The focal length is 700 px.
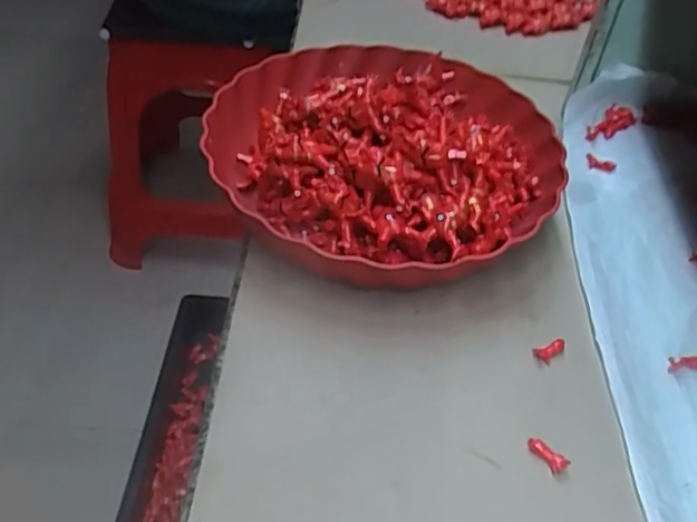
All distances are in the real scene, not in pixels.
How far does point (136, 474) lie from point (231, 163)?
74.8cm

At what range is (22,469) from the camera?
3.691 ft

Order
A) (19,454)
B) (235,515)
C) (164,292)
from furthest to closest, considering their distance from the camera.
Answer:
(164,292) > (19,454) > (235,515)

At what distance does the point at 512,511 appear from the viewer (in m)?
0.347

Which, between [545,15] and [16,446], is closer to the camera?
[545,15]

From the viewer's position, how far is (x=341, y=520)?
1.111 ft

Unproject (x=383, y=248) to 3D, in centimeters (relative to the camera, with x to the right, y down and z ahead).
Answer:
(2.0, -0.7, 40.3)

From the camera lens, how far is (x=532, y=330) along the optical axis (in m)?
0.423

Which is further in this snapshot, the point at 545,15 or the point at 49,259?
the point at 49,259

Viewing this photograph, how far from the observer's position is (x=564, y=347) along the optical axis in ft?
1.359

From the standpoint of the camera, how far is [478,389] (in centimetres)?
39.3

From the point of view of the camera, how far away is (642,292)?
0.436 metres

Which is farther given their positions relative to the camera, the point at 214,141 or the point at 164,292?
the point at 164,292

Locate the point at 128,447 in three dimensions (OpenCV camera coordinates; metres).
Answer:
(-0.356, 0.303, 1.145)

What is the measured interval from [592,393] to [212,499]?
216mm

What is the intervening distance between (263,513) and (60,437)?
91.4 cm

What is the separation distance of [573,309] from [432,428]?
0.128 m

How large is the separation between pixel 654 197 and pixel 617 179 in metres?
0.029

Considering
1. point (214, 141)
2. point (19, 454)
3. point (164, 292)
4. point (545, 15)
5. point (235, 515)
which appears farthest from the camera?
point (164, 292)

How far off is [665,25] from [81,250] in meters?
1.176

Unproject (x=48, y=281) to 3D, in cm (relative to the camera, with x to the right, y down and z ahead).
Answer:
(-60.0, 4.1, 141.5)

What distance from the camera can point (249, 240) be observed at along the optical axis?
0.449 metres

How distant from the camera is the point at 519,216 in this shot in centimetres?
47.6
